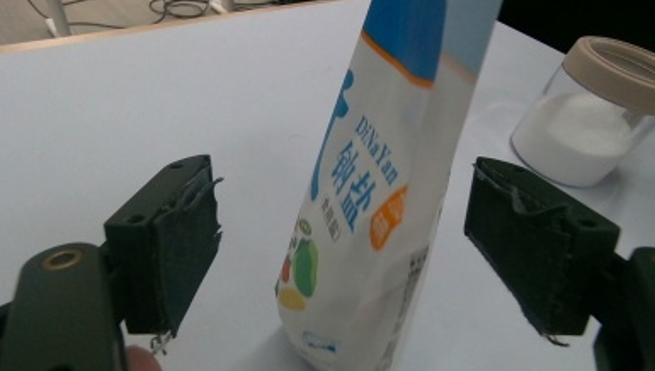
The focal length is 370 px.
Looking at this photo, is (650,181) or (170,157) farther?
(650,181)

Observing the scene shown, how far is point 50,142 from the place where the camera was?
226mm

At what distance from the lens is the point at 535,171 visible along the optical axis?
312 millimetres

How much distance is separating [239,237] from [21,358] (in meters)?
0.159

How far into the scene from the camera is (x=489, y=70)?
438 millimetres

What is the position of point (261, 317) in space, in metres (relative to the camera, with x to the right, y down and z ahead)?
(-0.032, 0.064, 0.177)

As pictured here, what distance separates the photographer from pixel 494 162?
0.324 ft

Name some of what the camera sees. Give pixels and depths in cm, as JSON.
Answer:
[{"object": "bag", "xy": [383, 196], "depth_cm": 9.5}]

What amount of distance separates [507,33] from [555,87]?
0.305 m

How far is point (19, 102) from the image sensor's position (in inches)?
9.64

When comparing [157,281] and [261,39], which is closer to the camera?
[157,281]

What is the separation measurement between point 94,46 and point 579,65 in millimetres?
382

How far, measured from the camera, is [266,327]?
174 millimetres

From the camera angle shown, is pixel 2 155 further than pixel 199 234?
Yes

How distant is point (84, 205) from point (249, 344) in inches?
4.78

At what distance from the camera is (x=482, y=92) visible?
1.292 ft

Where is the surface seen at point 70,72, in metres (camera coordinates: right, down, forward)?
(-0.199, -0.088, 0.280)

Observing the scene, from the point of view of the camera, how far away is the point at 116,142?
0.238 m
